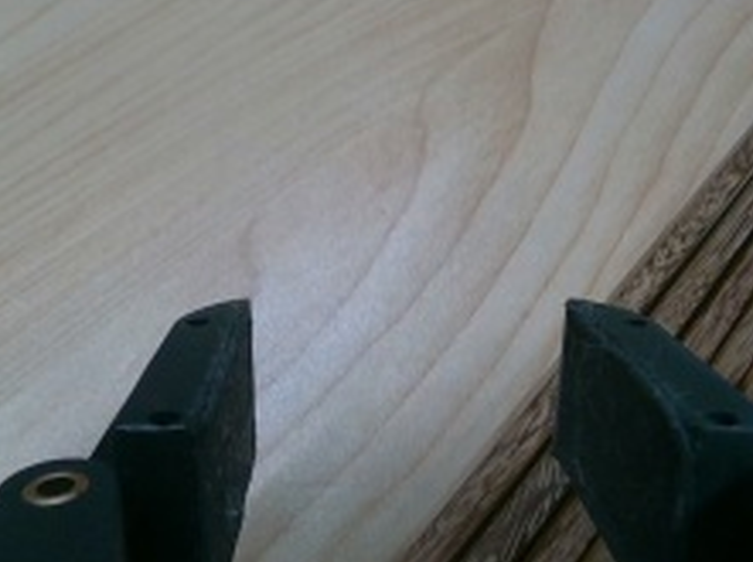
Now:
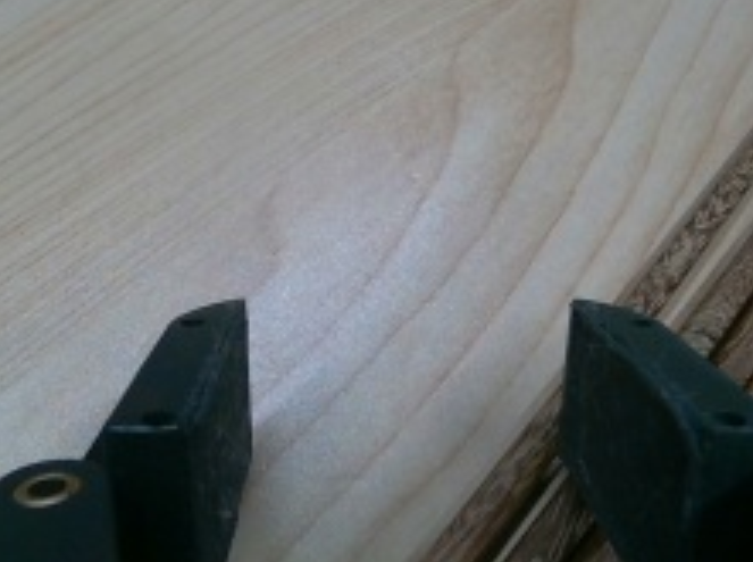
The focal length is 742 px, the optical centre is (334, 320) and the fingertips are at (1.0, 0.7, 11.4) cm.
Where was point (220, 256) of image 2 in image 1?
[203, 281]
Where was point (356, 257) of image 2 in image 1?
[329, 282]
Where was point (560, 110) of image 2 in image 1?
[520, 147]
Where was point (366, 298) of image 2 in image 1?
[338, 320]
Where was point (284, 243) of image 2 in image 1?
[263, 269]
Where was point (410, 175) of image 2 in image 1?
[380, 207]
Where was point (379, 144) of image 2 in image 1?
[352, 179]
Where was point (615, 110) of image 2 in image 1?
[570, 147]
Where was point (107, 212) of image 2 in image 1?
[98, 240]
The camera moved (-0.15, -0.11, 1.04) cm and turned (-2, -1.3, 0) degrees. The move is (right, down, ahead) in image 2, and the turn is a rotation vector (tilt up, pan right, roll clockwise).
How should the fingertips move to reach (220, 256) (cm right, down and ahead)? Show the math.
In image 1: (203, 281)
Lens distortion: small
Corrected for the turn = (203, 281) rotated by (2, 1.3, 0) degrees = (220, 255)
Disparity in y = 255 - 256 = -1 px, too small to triangulate
Depth by eye ≈ 12.8 cm
Right of the camera = (x - centre x) * depth / focal length = (220 - 334) * 12.8 / 742 = -2.0 cm
Down from the camera = (y - centre y) * depth / focal length = (256 - 320) * 12.8 / 742 = -1.1 cm
Offset = (right, down, depth) - fingertips = (-2.0, -1.1, 12.8) - (1.0, 0.7, 11.4) = (-3.0, -1.8, 1.4) cm
Is that point where the fingertips would close? no
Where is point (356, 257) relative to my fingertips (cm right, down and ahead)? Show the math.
In image 1: (329, 282)
Lens distortion: small
Corrected for the turn = (329, 282) rotated by (2, 1.3, 0) degrees = (346, 256)
Disparity in x = 346 - 356 = -10 px
Pixels from centre = 346 - 334 = 12 px
Depth = (focal length * move right - pixels from centre * move ahead) / disparity = (742 * (-0.15) - 12 * 1.04) / (-10) = (-111.3 - 12.48) / (-10) = -123.78 / (-10) = 12.4 cm
Right of the camera = (x - centre x) * depth / focal length = (356 - 334) * 12.4 / 742 = 0.4 cm
Down from the camera = (y - centre y) * depth / focal length = (257 - 320) * 12.4 / 742 = -1.1 cm
Offset = (right, down, depth) - fingertips = (0.4, -1.1, 12.4) - (1.0, 0.7, 11.4) = (-0.6, -1.8, 1.0) cm
Is that point where the fingertips would close? no
